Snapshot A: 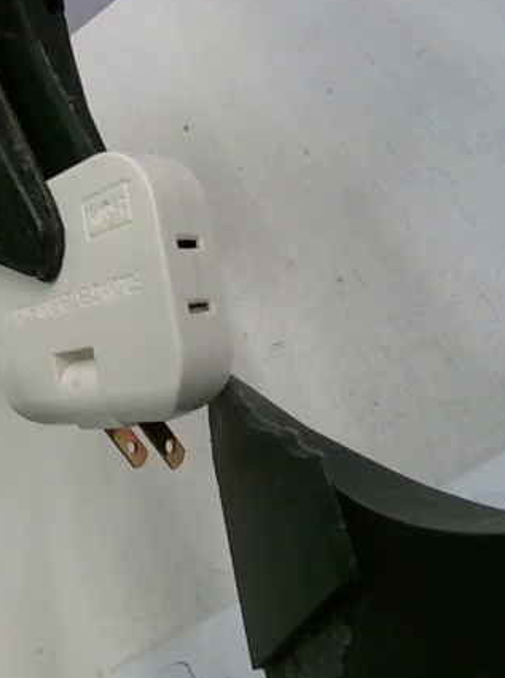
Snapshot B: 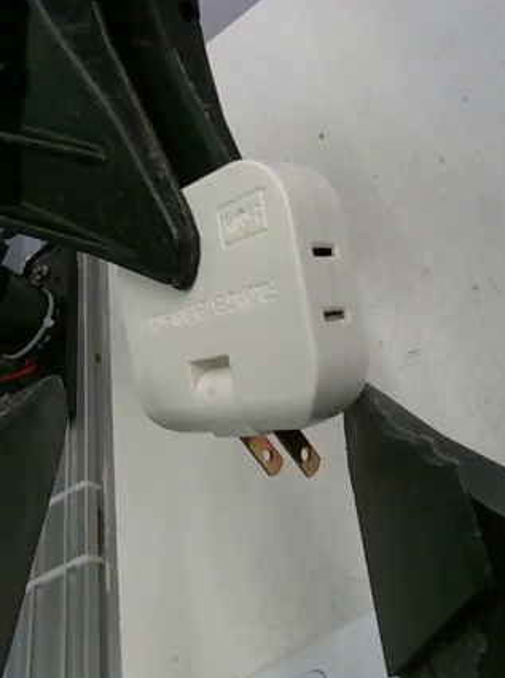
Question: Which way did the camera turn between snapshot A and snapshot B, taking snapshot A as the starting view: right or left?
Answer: Left.

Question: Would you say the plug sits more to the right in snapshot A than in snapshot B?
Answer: No.

